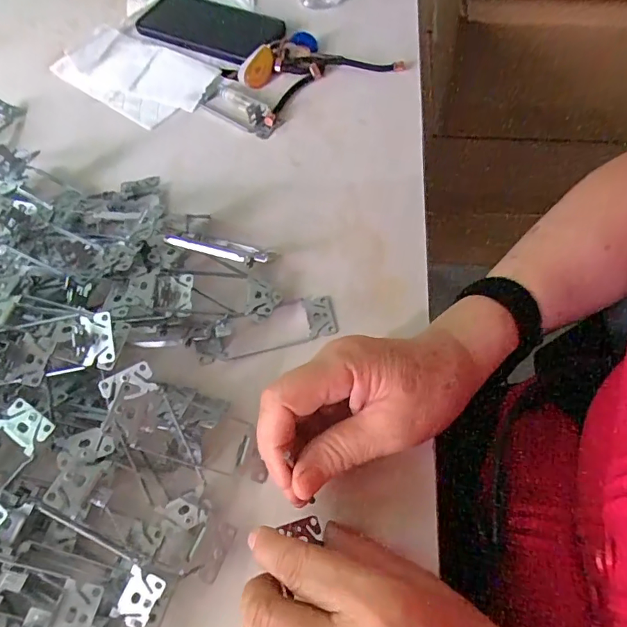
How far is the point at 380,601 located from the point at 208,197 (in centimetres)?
34.3

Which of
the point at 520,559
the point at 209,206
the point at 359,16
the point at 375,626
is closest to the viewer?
the point at 375,626

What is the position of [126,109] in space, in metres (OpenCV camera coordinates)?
(-0.193, -0.211, 0.469)

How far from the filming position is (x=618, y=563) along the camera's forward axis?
0.20 metres

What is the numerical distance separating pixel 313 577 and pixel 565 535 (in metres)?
0.18

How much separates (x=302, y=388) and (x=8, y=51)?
58.6 cm

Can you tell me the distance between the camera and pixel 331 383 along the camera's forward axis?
24.2cm

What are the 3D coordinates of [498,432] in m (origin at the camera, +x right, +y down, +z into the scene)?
(0.138, 0.089, 0.339)

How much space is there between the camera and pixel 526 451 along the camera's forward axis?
32.9 cm

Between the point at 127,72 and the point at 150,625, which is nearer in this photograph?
the point at 150,625

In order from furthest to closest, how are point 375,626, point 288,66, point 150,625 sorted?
point 288,66 → point 150,625 → point 375,626

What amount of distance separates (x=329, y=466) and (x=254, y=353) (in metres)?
0.12

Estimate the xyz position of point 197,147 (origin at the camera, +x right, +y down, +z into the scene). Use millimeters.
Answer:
(-113, -162, 442)

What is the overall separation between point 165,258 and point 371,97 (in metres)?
0.27

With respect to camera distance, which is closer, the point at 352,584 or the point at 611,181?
the point at 352,584

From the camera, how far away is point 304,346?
340 millimetres

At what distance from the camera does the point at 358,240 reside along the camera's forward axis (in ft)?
1.28

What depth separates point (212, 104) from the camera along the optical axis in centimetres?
46.0

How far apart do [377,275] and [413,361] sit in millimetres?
128

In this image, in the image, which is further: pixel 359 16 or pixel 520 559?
pixel 359 16

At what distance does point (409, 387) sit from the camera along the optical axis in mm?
250

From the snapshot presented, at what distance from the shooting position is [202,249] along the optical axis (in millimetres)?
353

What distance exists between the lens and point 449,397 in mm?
258
